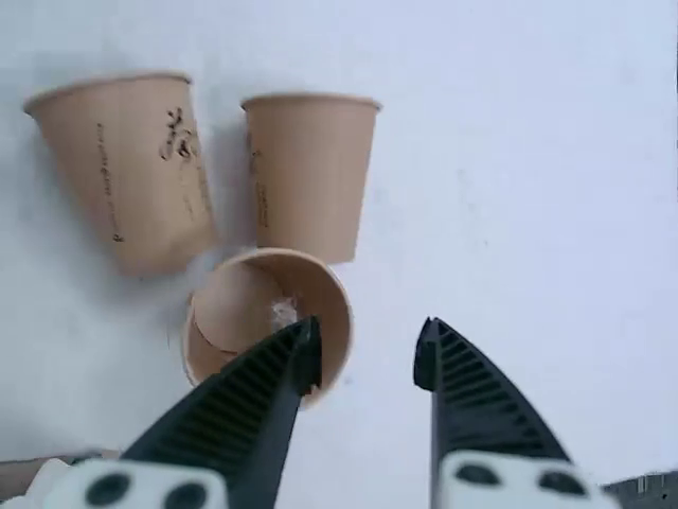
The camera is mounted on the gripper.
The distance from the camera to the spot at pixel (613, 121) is 0.379 m.
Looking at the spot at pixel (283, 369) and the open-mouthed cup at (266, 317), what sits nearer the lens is the spot at pixel (283, 369).
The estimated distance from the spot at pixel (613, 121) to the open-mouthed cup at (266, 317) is 0.309 m.
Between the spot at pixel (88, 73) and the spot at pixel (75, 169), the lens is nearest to the spot at pixel (75, 169).
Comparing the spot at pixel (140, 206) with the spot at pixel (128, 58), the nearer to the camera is the spot at pixel (140, 206).
